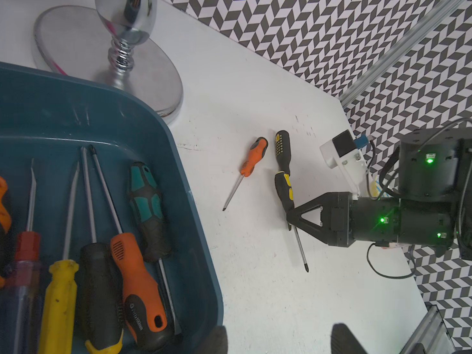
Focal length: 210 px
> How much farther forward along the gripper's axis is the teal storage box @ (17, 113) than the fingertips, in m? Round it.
approximately 0.13 m
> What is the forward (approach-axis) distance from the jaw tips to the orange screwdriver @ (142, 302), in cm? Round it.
approximately 7 cm
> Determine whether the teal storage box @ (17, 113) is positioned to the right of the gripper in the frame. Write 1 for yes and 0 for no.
0
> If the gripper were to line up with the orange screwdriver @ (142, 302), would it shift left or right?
left
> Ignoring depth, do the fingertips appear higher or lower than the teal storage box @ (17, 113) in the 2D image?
lower
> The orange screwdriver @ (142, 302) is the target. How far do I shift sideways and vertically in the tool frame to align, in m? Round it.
0.11 m to the left, 0.06 m down
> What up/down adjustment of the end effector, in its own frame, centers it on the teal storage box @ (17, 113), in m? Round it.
0.07 m up
